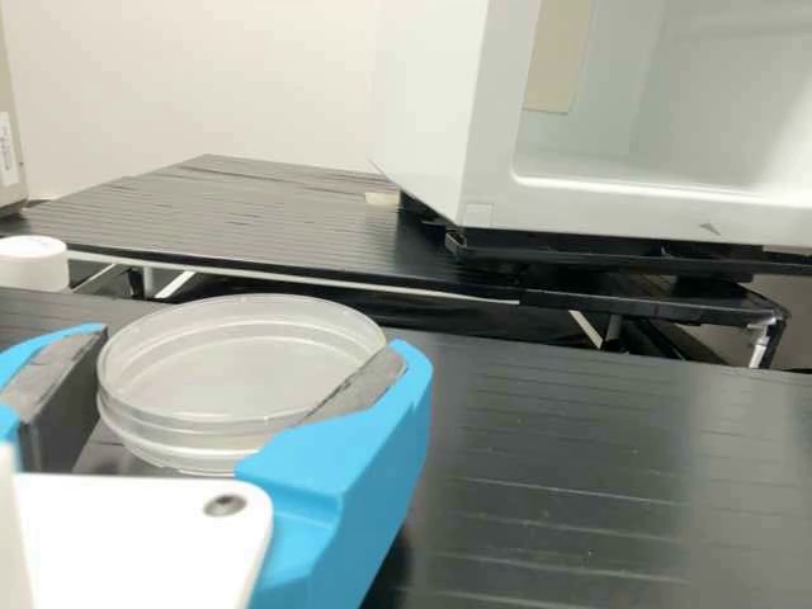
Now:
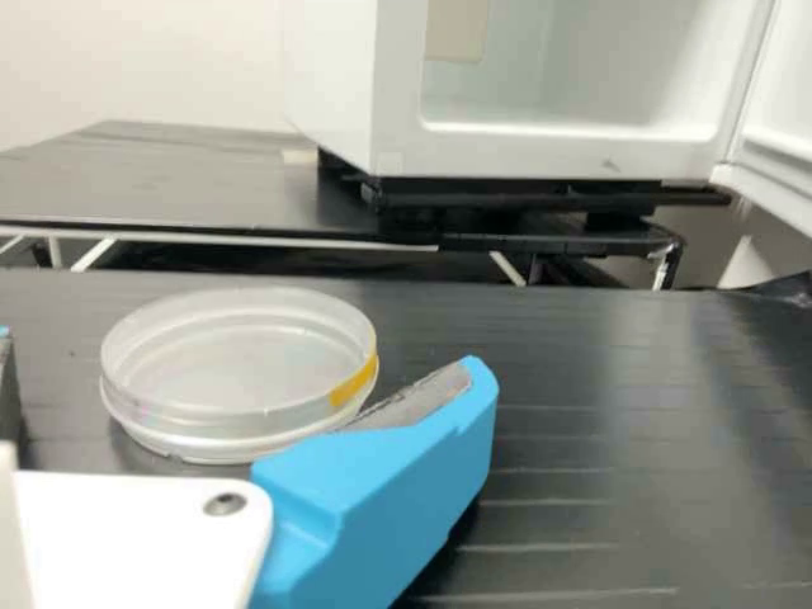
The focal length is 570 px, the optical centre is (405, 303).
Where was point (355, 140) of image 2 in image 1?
[444, 189]
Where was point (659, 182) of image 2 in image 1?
[760, 247]
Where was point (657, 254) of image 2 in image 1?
[758, 325]
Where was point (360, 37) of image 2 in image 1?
[457, 90]
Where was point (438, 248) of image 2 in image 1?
[518, 303]
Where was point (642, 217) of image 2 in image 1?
[743, 284]
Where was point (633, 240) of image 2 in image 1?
[732, 309]
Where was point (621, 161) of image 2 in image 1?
[720, 224]
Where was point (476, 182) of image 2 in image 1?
[564, 237]
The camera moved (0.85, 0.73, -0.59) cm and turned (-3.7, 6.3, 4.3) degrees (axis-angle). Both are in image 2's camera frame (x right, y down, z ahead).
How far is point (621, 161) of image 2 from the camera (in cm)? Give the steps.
In image 1: (720, 224)
Lens distortion: small
With the camera's turn undone = (720, 224) rotated by (3.7, -6.3, -4.3) degrees = (638, 171)
Disparity in x = 638 - 621 = 17 px
Pixels from centre = 638 - 405 = 233 px
Depth = (focal length * move right - pixels from centre * move ahead) / disparity = (570 * 0.85 - 233 * (-0.59)) / 17 = (484.5 - (-137.47)) / 17 = 621.97 / 17 = 36.6 cm
